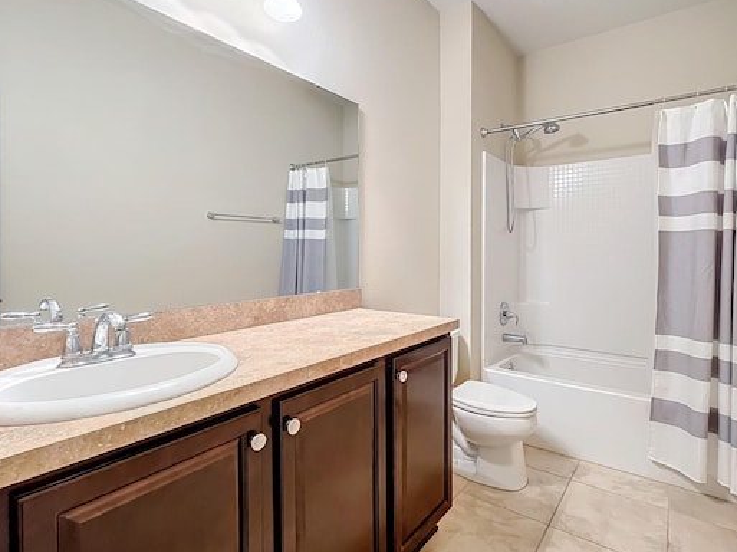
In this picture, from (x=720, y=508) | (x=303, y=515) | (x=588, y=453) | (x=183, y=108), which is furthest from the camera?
(x=588, y=453)

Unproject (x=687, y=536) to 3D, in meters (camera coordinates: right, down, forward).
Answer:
(1.29, 1.05, 1.58)

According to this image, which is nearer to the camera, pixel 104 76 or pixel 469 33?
pixel 104 76

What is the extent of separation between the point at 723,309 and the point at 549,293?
1.17m

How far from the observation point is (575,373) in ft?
8.96

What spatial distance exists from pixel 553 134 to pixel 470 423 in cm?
212

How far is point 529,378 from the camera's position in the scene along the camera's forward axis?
7.65 ft

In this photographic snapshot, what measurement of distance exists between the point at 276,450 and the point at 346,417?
0.77 ft

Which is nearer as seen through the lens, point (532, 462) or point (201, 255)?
point (201, 255)

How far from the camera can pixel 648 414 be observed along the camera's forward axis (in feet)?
6.54

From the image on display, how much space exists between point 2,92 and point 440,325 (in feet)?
4.54

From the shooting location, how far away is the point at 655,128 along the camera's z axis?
6.42 ft

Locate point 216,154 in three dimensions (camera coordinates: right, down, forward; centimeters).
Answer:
(-51, -42, 142)

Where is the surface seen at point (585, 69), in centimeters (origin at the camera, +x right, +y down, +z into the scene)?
(154, -146, 268)

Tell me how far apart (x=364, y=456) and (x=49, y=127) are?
1.19m

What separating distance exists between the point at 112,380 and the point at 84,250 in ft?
1.19

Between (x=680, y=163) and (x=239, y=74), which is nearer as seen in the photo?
(x=239, y=74)

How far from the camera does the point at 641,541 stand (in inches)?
62.0

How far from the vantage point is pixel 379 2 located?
2.00 metres

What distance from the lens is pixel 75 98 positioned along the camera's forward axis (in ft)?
3.62

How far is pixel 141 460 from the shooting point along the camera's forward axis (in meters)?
0.74

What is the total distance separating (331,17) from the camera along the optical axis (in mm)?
1763

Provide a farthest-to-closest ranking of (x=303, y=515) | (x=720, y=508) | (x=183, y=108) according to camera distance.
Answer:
(x=720, y=508) > (x=183, y=108) > (x=303, y=515)
